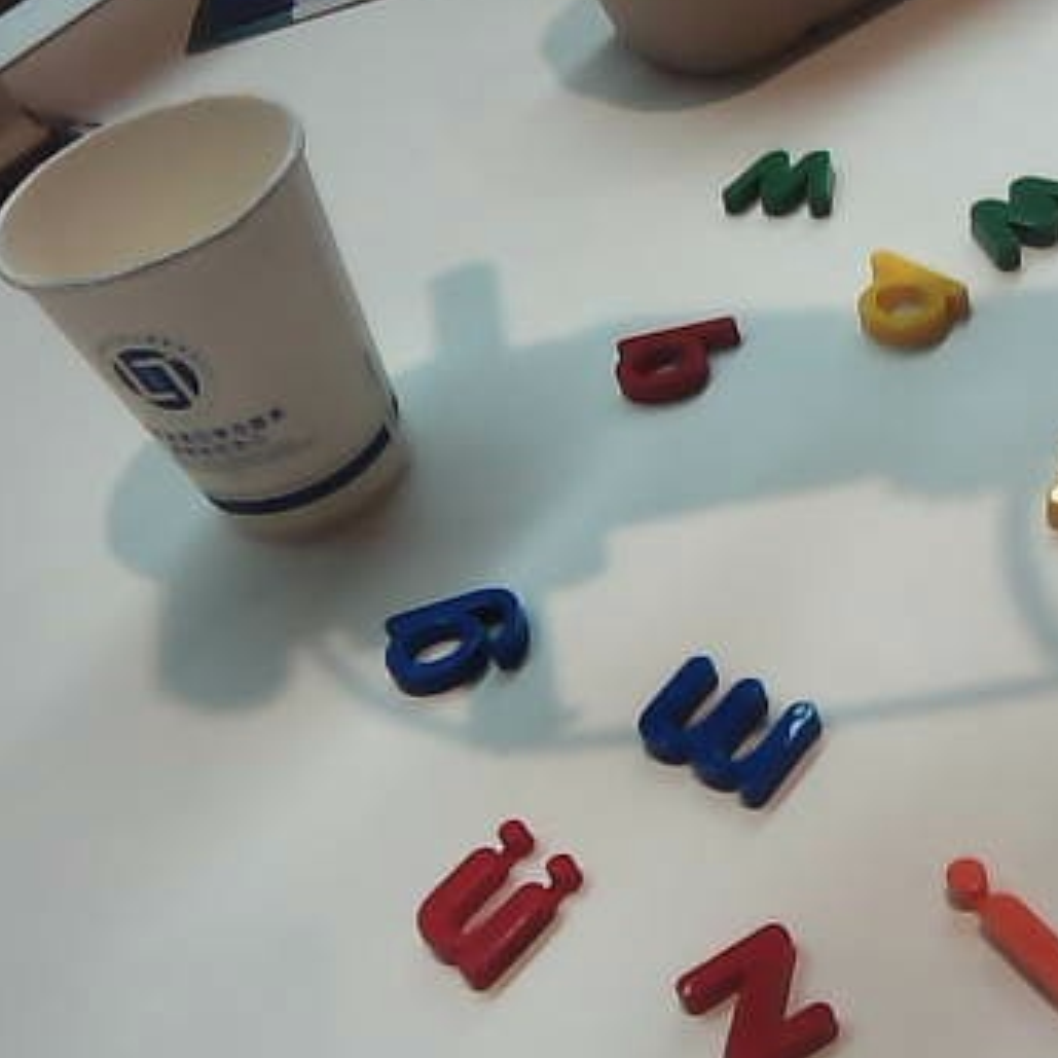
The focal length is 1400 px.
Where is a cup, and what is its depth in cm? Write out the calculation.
Pixel: (266, 396)
Opposite edges: (121, 125), (265, 535)
Apparent size = √((265 − 121)² + (535 − 125)²) = 435 px
Real size ≈ 10.1 cm
Depth = focal length × real size / apparent size = 1400 × 10.1 / 435 = 32.5 cm
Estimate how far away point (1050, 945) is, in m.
0.228
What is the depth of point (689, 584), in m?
0.309
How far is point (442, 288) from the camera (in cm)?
41.5
